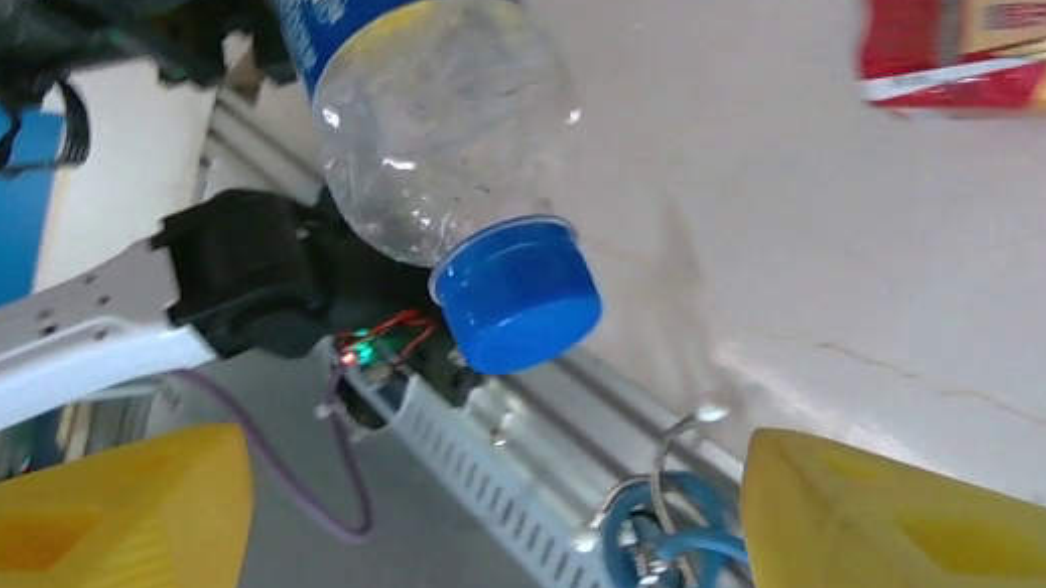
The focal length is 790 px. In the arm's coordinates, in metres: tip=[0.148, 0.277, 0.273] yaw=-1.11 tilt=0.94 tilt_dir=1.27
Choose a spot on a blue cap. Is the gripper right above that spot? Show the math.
Blue cap: pixel (514, 290)
Going straight down, the gripper lands at: (1015, 343)
Gap right in the image ~ -0.034 m
Gap up in the image ~ 0.020 m
Image right, in the arm's axes = (cos(yaw), sin(yaw)) = (cos(-1.11), sin(-1.11)) = (0.445, -0.896)
Image up, in the arm's axes = (-sin(yaw), cos(yaw)) = (0.896, 0.445)
Move = gap right * image right + gap up * image up = -0.034 * (0.445, -0.896) + 0.020 * (0.896, 0.445) = (0.003, 0.039) m
Target = tip + move = (0.148, 0.277) + (0.003, 0.039) = (0.151, 0.316) m
Distance to move = sqrt(0.003**2 + 0.039**2) = 0.039 m
Lined up (within 0.02 m)? 0.039 >= 0.02, so no
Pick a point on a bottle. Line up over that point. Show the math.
Bottle: pixel (442, 95)
Going straight down, the gripper lands at: (1015, 343)
Gap right in the image ~ -0.053 m
Gap up in the image ~ 0.060 m
Image right, in the arm's axes = (cos(yaw), sin(yaw)) = (cos(-1.11), sin(-1.11)) = (0.445, -0.896)
Image up, in the arm's axes = (-sin(yaw), cos(yaw)) = (0.896, 0.445)
Move = gap right * image right + gap up * image up = -0.053 * (0.445, -0.896) + 0.060 * (0.896, 0.445) = (0.030, 0.074) m
Target = tip + move = (0.148, 0.277) + (0.030, 0.074) = (0.178, 0.351) m
Distance to move = sqrt(0.030**2 + 0.074**2) = 0.080 m
Lined up before the move (within 0.02 m)? 0.080 >= 0.02, so no
